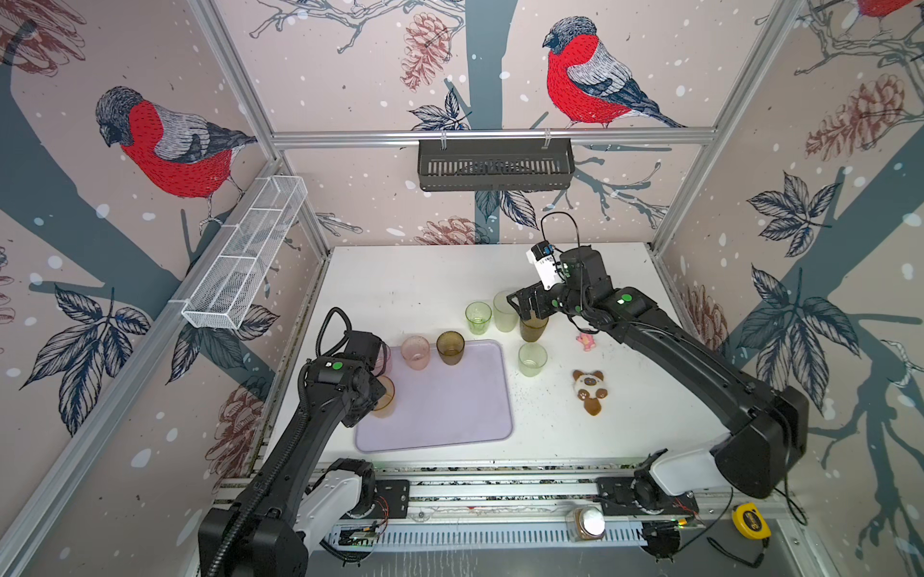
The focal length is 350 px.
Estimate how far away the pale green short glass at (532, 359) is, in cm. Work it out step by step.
Real size ~ 9.4 cm
Edges: (532, 341), (532, 377)
Size in pixels = 377 - 341 = 36 px
Distance = focal length * real size / size in pixels = 350 * 9.4 / 36 = 91.4 cm
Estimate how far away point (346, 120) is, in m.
0.91
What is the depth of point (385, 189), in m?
1.09
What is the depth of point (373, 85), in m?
0.87
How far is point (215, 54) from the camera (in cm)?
76.9
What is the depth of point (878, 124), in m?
0.56
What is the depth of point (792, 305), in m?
0.73
